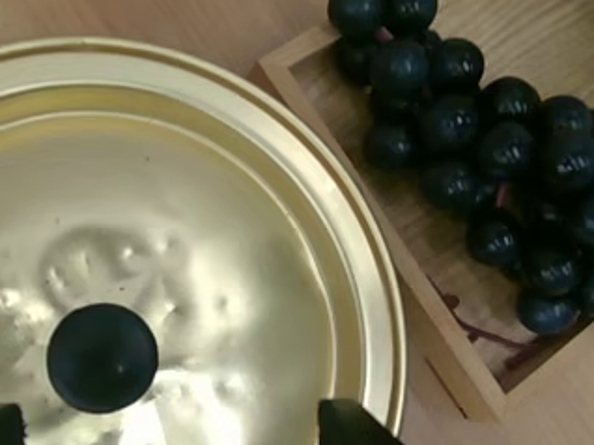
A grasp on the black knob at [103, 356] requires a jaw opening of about 1.0 inches.
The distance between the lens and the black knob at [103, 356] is 6.9 inches.
